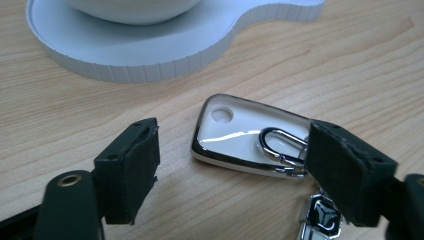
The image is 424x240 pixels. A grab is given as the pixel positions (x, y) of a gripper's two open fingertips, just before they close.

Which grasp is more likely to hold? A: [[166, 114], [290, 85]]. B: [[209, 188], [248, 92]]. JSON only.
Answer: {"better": "B", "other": "slips"}

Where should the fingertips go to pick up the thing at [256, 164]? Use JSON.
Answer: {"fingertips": [[239, 195], [257, 94]]}

